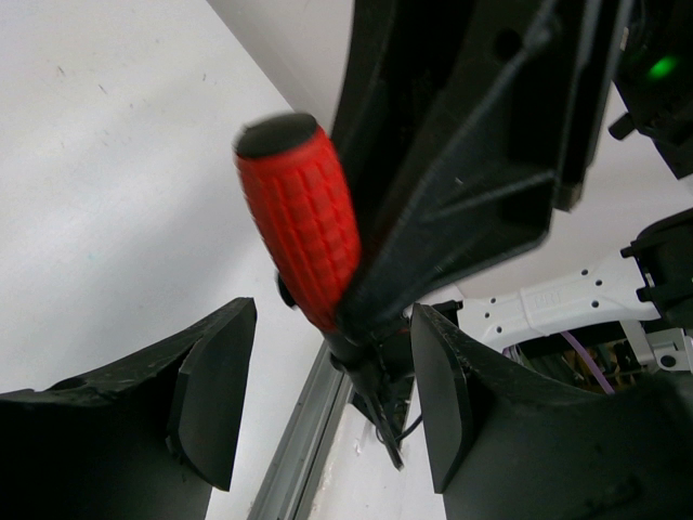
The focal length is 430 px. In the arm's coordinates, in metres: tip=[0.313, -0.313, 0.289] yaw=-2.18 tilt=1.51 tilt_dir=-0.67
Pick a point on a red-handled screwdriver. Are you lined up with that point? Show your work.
Red-handled screwdriver: pixel (300, 217)
Going straight down, the gripper lands at: (329, 311)
Offset right in the image ≈ -0.049 m
Offset up in the image ≈ -0.011 m (measured parallel to the ground, though from here the point appears above the landing spot)
Image right, in the arm's axes = (cos(yaw), sin(yaw)) = (cos(-2.18), sin(-2.18)) = (-0.572, -0.820)
Image up, in the arm's axes = (-sin(yaw), cos(yaw)) = (0.820, -0.572)
Move = offset right * image right + offset up * image up = -0.049 * (-0.572, -0.820) + (-0.011) * (0.820, -0.572) = (0.019, 0.046) m
Target = tip + move = (0.313, -0.313) + (0.019, 0.046) = (0.332, -0.267) m
Distance to move = sqrt(0.019^2 + 0.046^2) = 0.050 m
Lined up (within 0.02 m)? 0.050 >= 0.02, so no
